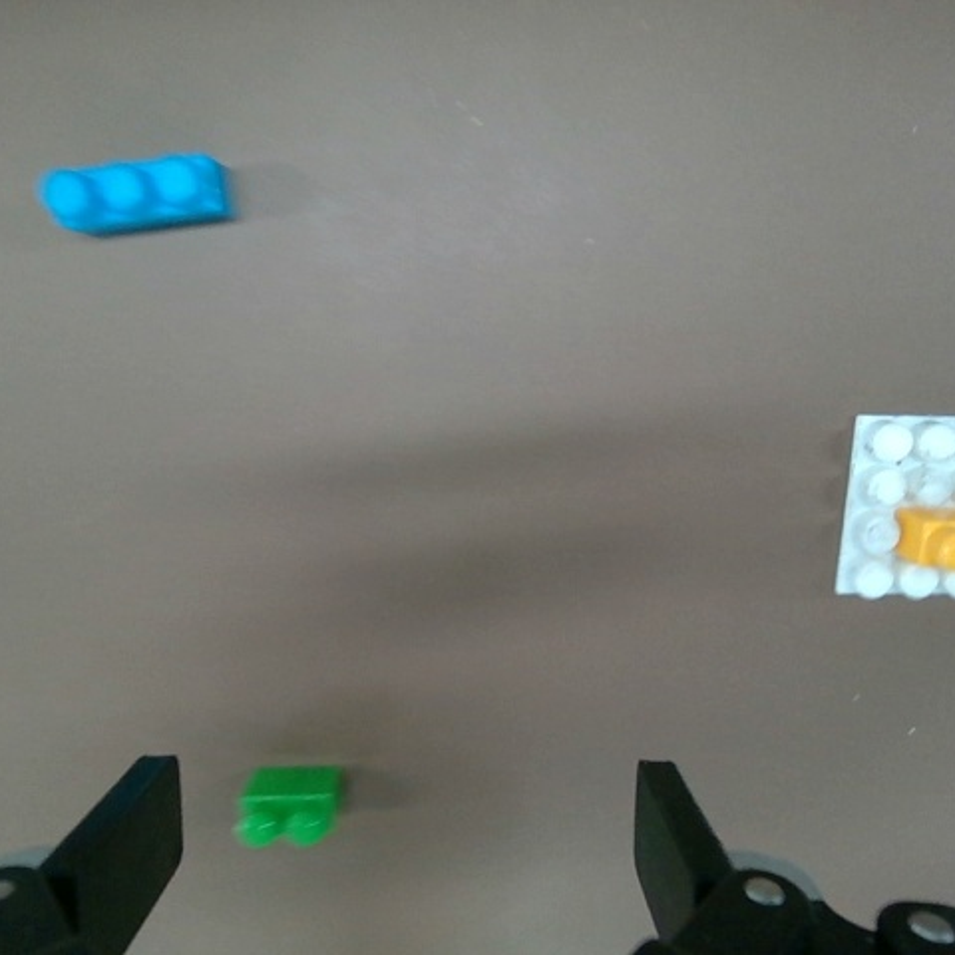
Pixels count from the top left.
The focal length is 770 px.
Suppose the image were accidentally flipped left-to-right. On which side of centre would the small orange-yellow plastic two-stud brick seen at (952,538) then be, right or left?
(A) left
(B) right
A
From which side should air be blown at the block seen at (172,190) to move it away from the photo's middle, right or left?
(A) left
(B) right
B
In a left-to-right scan of the image, is the block seen at (172,190) met after or before the midpoint?
(A) before
(B) after
A
